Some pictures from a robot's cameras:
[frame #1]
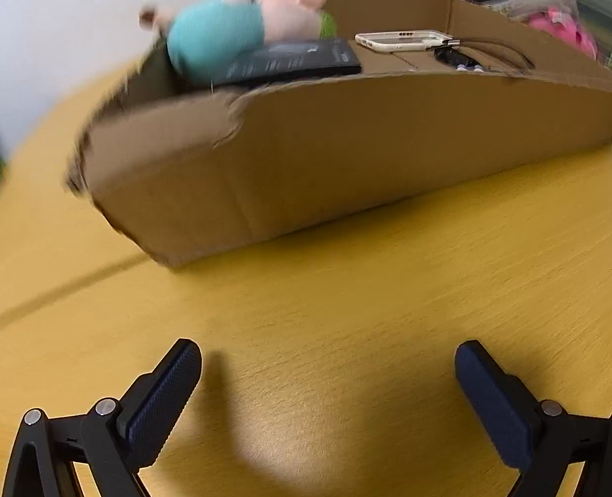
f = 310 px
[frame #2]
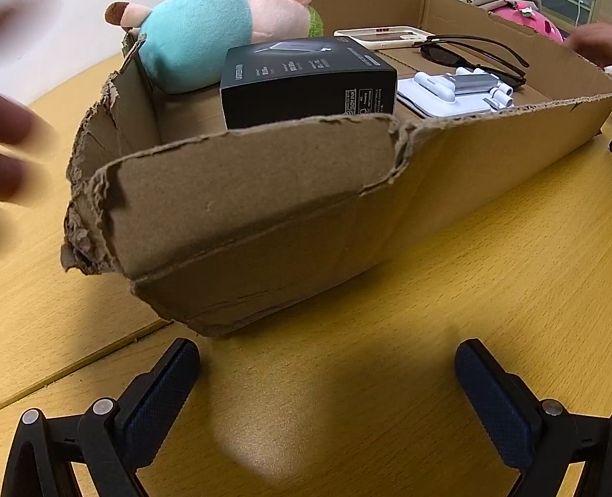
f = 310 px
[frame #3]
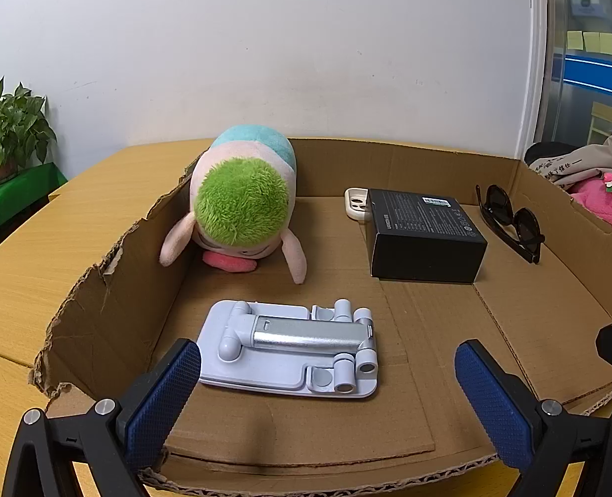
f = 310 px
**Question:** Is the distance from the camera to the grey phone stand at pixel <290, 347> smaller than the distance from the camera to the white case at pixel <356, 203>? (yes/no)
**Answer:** Yes.

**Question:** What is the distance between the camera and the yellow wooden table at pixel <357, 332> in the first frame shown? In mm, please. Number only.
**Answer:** 118

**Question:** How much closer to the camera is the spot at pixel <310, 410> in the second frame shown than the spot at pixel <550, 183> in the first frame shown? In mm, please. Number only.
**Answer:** 64

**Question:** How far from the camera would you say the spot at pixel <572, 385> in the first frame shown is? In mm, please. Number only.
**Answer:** 88

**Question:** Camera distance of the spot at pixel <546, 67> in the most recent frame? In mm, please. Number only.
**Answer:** 673

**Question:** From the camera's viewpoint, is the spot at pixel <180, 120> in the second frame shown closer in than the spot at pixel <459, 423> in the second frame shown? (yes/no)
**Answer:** No.

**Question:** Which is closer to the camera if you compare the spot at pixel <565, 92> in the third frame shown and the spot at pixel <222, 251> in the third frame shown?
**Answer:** spot at pixel <222, 251> in the third frame shown

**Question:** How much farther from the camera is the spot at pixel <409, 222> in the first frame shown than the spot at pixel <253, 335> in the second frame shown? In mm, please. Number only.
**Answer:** 33

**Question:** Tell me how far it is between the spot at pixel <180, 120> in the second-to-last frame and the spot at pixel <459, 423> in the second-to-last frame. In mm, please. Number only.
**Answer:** 262

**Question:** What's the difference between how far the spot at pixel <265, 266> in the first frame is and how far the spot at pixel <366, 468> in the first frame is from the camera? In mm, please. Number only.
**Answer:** 54

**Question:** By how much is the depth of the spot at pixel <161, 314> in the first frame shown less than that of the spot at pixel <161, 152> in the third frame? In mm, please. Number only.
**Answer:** 570

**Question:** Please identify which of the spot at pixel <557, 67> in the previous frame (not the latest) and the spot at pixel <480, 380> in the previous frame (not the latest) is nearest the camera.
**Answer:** spot at pixel <480, 380> in the previous frame (not the latest)

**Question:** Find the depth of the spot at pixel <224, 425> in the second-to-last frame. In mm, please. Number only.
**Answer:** 95

